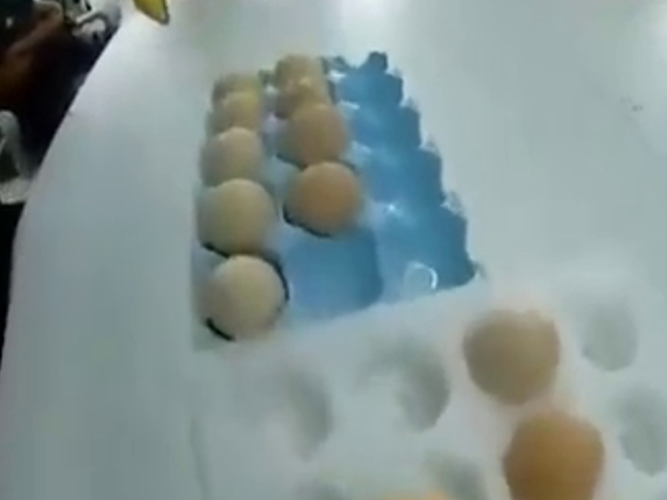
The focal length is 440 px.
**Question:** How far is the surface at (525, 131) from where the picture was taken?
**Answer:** Depth: 304 millimetres.

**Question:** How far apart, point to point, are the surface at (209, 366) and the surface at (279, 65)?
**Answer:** approx 227 millimetres

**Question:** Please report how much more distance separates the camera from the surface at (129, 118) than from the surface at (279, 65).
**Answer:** My estimate is 78 millimetres.

